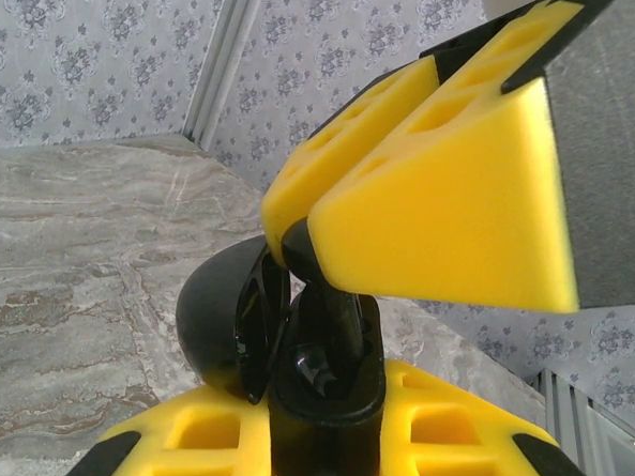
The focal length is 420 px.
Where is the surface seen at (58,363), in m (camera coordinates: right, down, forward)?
(-0.200, 0.097, 0.323)

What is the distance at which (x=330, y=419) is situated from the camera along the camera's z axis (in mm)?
63

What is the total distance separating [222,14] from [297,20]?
0.132 metres

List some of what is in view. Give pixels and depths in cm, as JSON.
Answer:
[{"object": "charging case", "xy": [216, 319], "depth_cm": 6.7}]

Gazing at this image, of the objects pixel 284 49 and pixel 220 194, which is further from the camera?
pixel 284 49

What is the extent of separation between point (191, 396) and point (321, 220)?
0.122 feet

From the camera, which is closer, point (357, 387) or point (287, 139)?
point (357, 387)

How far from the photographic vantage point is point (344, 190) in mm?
66

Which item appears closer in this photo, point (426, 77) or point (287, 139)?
point (426, 77)

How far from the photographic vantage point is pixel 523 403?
21.54 inches

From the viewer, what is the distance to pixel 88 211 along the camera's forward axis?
0.476 meters

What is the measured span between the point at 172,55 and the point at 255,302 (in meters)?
0.699

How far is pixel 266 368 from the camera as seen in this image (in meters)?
0.074

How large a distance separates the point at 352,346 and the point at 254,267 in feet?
0.076

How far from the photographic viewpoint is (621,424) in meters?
0.606

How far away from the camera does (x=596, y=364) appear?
616 mm

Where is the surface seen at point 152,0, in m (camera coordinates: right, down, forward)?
(-0.231, -0.332, 0.577)

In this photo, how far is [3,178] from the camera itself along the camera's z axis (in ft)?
1.504
